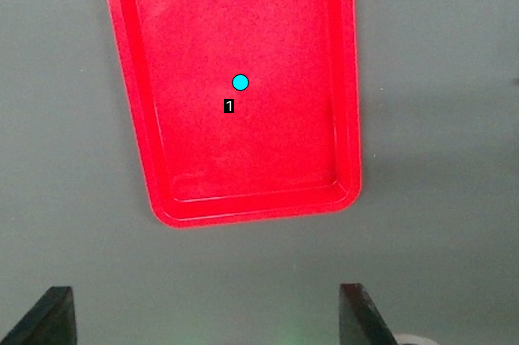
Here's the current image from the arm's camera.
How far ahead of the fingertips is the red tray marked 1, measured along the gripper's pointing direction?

0.389 m.

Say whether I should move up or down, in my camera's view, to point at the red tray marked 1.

Up.

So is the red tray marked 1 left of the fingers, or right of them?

Right.

